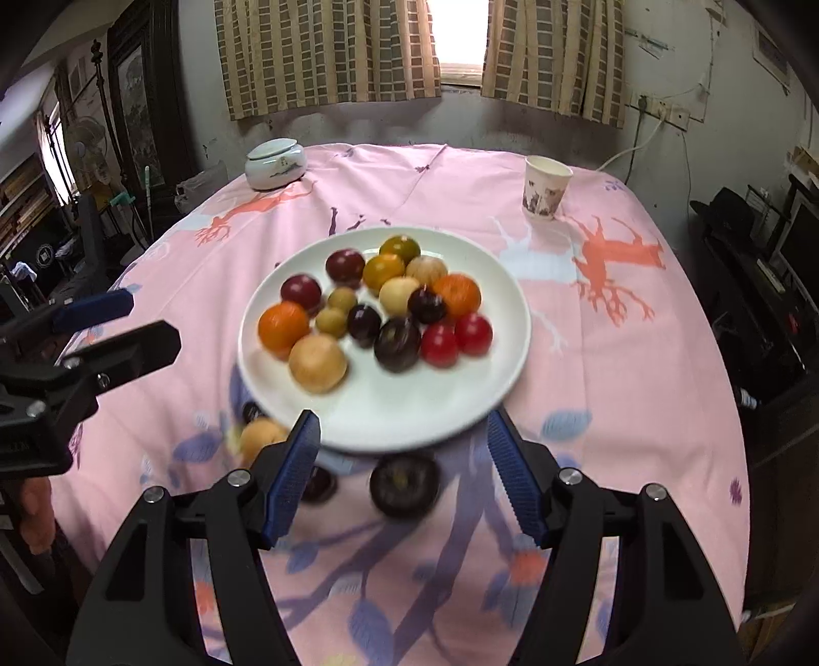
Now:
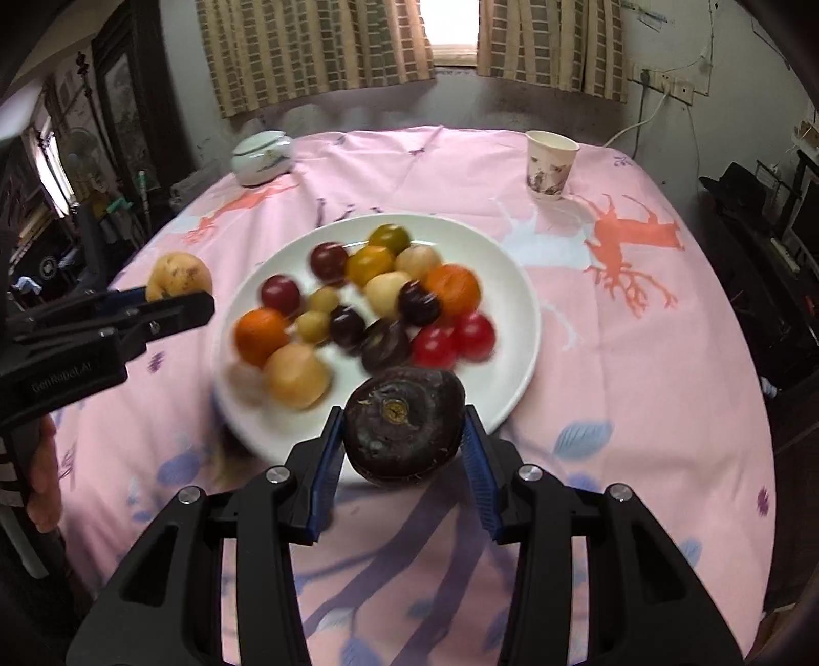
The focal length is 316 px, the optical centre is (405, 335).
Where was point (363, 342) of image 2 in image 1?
[377, 336]
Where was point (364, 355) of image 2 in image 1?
[377, 348]
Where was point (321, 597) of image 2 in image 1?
[335, 562]
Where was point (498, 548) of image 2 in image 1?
[497, 515]
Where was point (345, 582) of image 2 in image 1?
[357, 547]
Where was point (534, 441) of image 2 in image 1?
[523, 425]
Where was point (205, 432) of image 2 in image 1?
[222, 413]
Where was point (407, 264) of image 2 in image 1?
[416, 272]
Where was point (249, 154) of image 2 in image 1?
[263, 160]
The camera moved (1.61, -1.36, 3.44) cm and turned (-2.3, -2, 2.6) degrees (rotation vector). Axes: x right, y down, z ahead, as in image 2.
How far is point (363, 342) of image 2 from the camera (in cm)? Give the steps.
Match in image 1: (377, 336)
Lens distortion: small
Corrected for the turn = (377, 336) rotated by (2.3, 2, -2.6) degrees = (388, 324)
Disparity in x = 388 - 363 = 25 px
Pixels from centre = 388 - 405 = -17 px
Depth = (focal length · move right - pixels from centre · move ahead) / disparity = (316 · 1.61 - (-17) · 3.44) / 25 = (508.76 - (-58.48)) / 25 = 567.24 / 25 = 22.7 cm
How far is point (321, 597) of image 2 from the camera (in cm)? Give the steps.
Match in image 1: (335, 562)
Lens distortion: too large to triangulate
Estimated depth ≈ 13.4 cm
